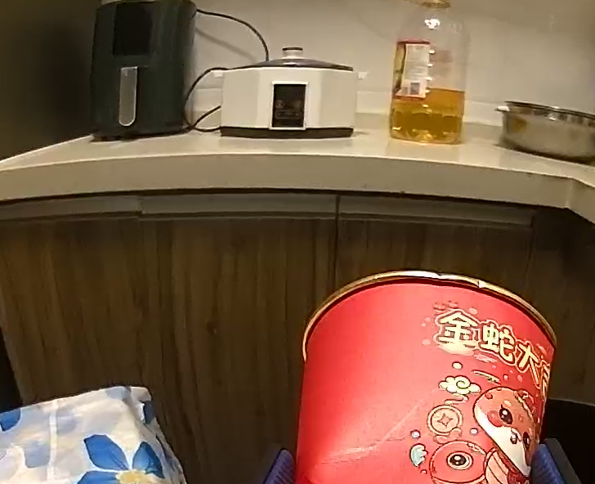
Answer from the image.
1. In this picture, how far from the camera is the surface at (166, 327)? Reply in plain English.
From the lens, the surface at (166, 327) is about 76.1 cm away.
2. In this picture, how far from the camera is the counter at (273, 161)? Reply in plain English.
From the lens, the counter at (273, 161) is about 66.9 cm away.
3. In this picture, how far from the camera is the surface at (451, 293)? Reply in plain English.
From the lens, the surface at (451, 293) is about 13.3 cm away.
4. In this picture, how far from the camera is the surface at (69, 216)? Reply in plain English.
From the lens, the surface at (69, 216) is about 71.9 cm away.
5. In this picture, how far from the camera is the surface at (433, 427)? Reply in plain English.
From the lens, the surface at (433, 427) is about 10.0 cm away.
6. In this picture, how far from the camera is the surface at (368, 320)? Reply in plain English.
From the lens, the surface at (368, 320) is about 13.3 cm away.
